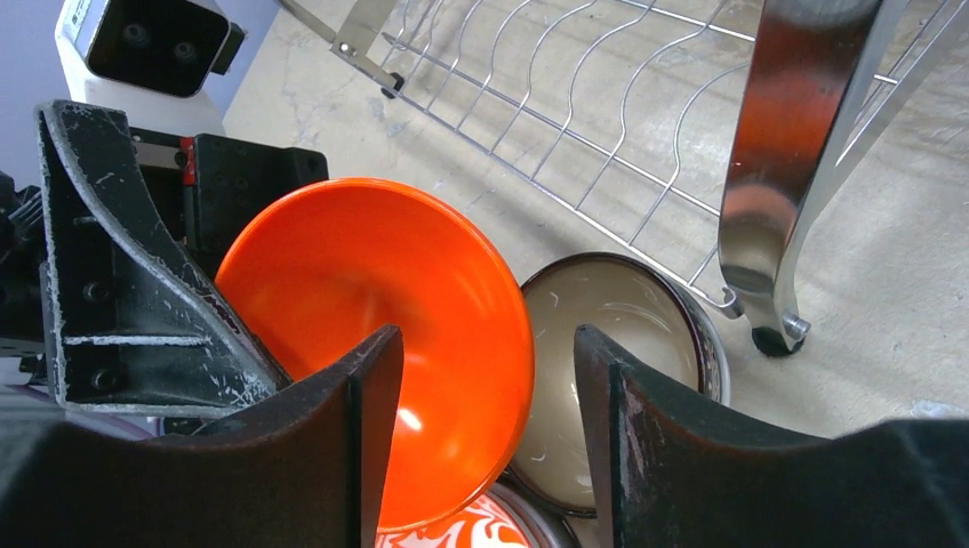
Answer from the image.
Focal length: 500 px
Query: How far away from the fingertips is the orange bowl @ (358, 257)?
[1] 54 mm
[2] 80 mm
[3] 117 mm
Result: 1
